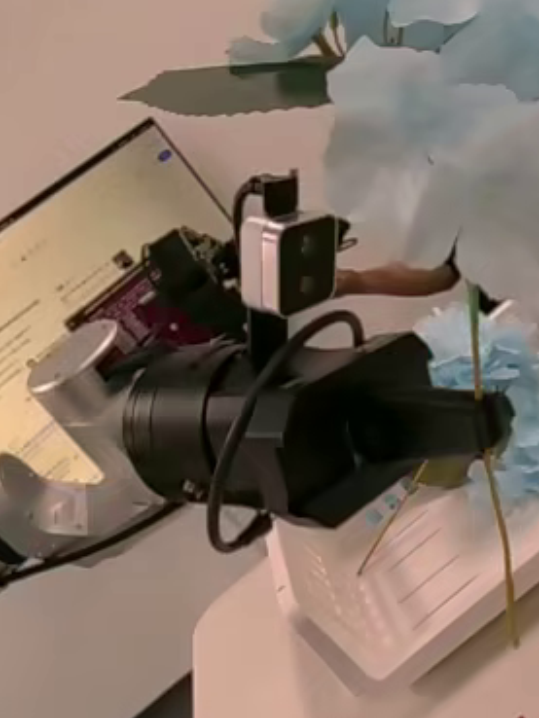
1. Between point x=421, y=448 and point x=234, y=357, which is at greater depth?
point x=234, y=357
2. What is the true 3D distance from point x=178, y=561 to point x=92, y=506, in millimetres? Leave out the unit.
2199
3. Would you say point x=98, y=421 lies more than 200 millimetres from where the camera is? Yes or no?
Yes.
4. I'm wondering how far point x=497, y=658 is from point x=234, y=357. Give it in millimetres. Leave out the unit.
327
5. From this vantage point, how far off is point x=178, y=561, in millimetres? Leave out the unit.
2530
